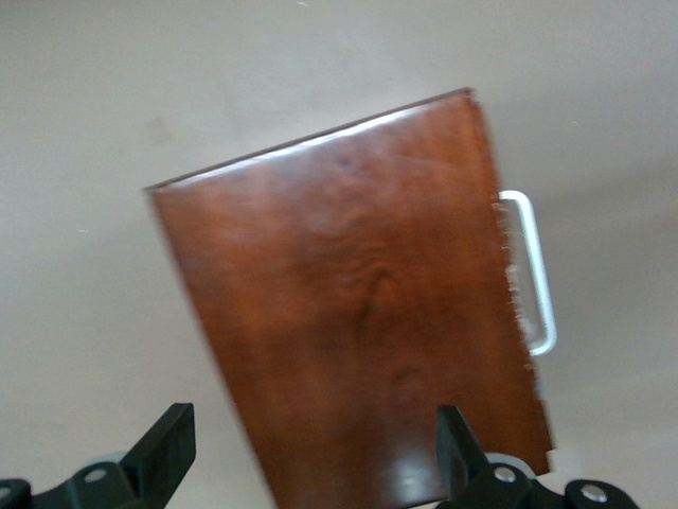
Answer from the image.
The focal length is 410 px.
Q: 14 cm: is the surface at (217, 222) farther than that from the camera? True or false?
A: True.
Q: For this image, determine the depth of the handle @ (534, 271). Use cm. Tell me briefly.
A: About 54 cm from the camera.
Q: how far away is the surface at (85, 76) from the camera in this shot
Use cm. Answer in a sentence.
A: The depth is 49 cm.
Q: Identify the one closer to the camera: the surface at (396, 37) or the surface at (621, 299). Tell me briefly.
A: The surface at (396, 37), I think.
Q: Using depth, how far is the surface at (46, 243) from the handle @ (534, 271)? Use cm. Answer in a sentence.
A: It's about 65 cm.
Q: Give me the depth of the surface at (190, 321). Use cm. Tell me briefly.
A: 56 cm.
